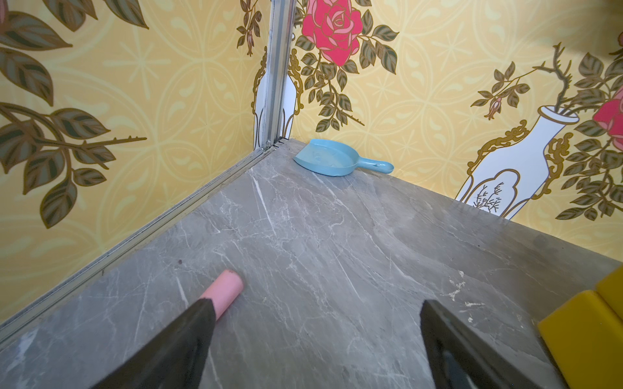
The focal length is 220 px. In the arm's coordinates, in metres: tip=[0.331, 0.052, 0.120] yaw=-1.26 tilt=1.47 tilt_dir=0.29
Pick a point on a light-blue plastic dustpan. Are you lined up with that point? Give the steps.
Light-blue plastic dustpan: pixel (327, 160)
Where the gripper would land if lowered straight down: below the image
Offset right in the image ≈ 0.051 m
Offset up in the image ≈ 0.362 m
Image right, in the arm's axes = (cos(yaw), sin(yaw)) = (cos(-1.26), sin(-1.26)) = (0.306, -0.952)
Image up, in the arm's axes = (-sin(yaw), cos(yaw)) = (0.952, 0.306)
Move = offset right × image right + offset up × image up = 0.051 × (0.306, -0.952) + 0.362 × (0.952, 0.306) = (0.360, 0.062) m
New position = tip + move = (0.331, 0.052) + (0.360, 0.062) = (0.691, 0.114) m
Length of the move = √(0.360² + 0.062²) = 0.365 m
Lined up (within 0.02 m)? 0.365 ≥ 0.02, so no
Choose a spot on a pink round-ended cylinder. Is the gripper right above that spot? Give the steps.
Pink round-ended cylinder: pixel (225, 291)
Where the gripper would land if lowered straight down: below the image
Offset right in the image ≈ -0.060 m
Offset up in the image ≈ 0.065 m
Image right, in the arm's axes = (cos(yaw), sin(yaw)) = (cos(-1.26), sin(-1.26)) = (0.306, -0.952)
Image up, in the arm's axes = (-sin(yaw), cos(yaw)) = (0.952, 0.306)
Move = offset right × image right + offset up × image up = -0.060 × (0.306, -0.952) + 0.065 × (0.952, 0.306) = (0.044, 0.077) m
New position = tip + move = (0.331, 0.052) + (0.044, 0.077) = (0.375, 0.129) m
Length of the move = √(0.044² + 0.077²) = 0.089 m
Lined up (within 0.02 m)? 0.089 ≥ 0.02, so no
